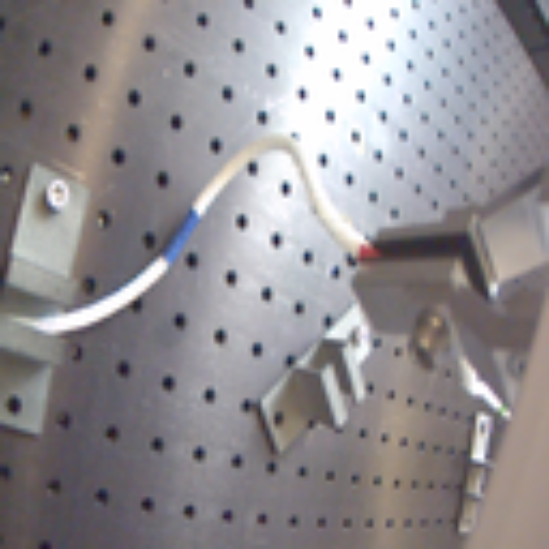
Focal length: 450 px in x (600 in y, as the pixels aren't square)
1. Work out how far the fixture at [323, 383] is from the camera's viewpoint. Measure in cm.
25.0
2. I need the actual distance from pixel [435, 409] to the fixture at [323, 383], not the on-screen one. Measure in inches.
6.4
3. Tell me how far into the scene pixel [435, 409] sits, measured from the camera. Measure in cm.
36.4
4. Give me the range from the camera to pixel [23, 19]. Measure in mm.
178
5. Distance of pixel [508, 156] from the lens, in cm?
45.5
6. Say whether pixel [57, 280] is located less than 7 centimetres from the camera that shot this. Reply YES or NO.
NO
